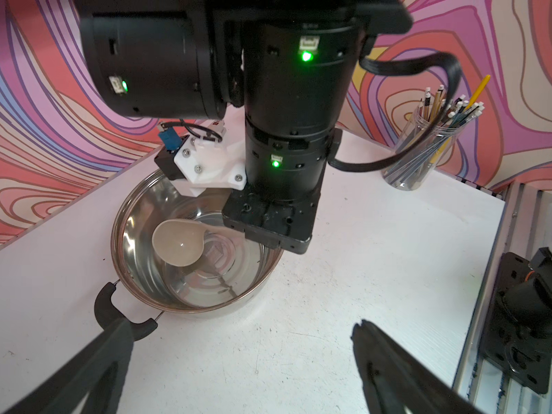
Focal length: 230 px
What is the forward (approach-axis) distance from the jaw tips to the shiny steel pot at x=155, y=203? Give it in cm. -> Roughly 29.8cm
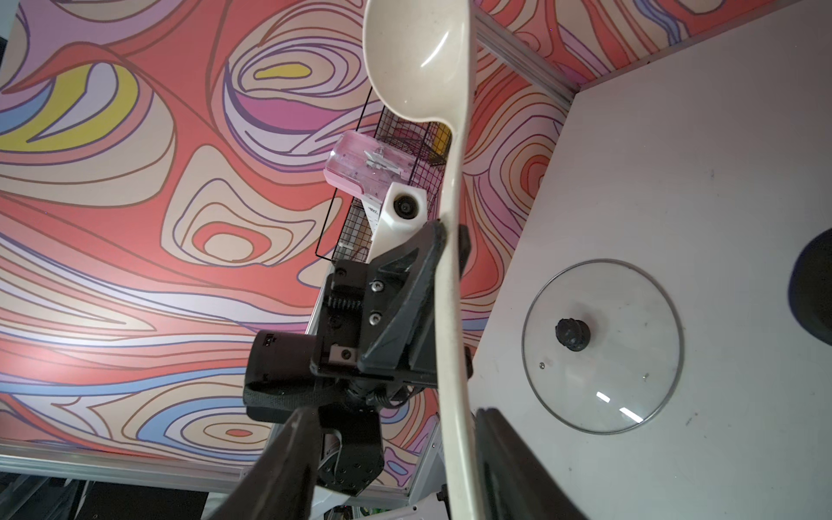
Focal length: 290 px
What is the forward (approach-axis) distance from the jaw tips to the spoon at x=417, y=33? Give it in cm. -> Roughly 16.1cm
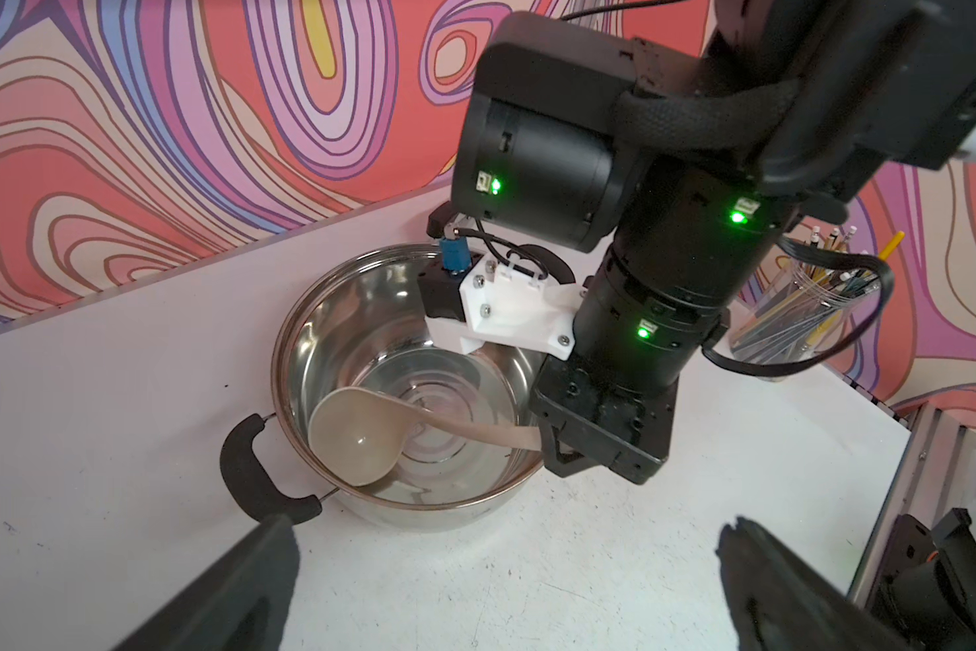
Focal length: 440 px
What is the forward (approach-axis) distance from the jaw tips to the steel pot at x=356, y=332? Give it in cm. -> Roughly 32.3cm
